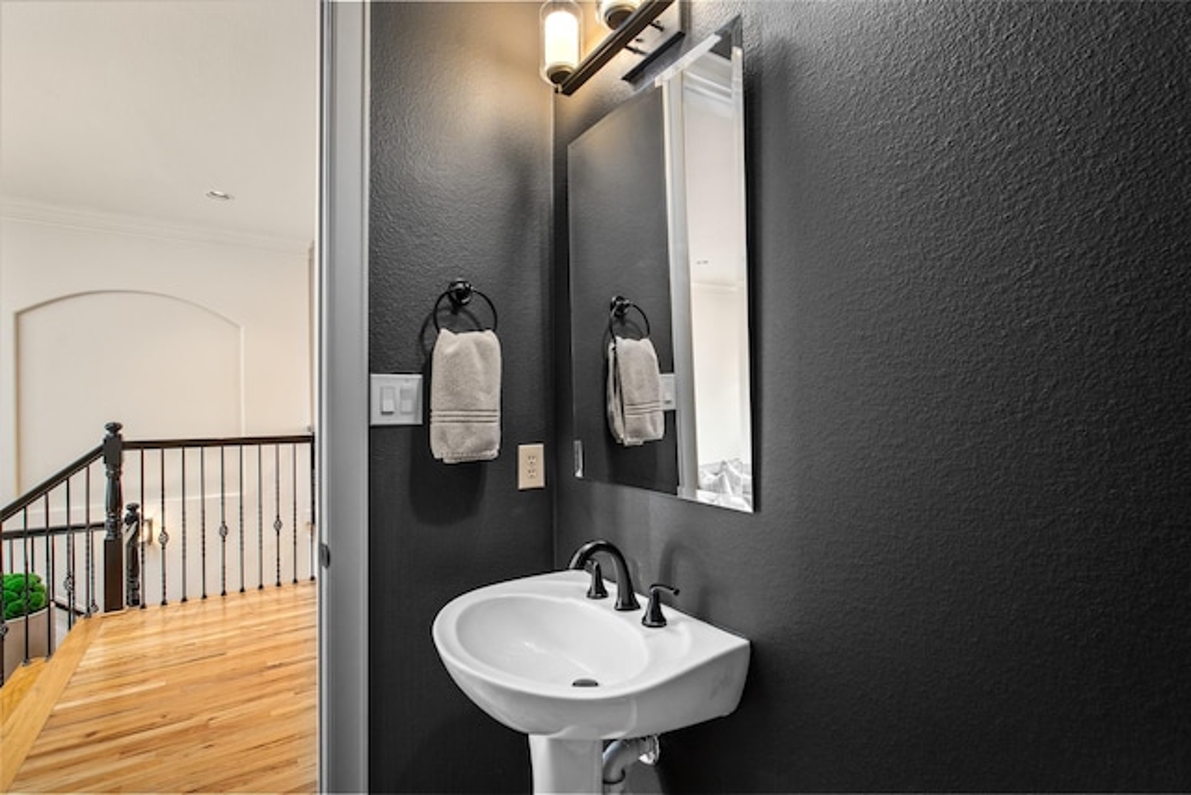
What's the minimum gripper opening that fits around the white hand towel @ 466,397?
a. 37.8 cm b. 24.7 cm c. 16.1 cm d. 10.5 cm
c.

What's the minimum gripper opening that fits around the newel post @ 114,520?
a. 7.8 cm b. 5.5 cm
a.

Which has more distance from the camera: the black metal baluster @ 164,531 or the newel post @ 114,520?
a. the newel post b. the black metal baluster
b.

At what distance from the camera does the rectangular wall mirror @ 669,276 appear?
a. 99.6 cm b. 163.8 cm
b.

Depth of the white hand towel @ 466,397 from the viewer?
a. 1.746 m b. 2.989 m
a.

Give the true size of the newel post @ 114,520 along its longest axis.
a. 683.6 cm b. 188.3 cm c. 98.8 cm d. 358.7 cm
c.

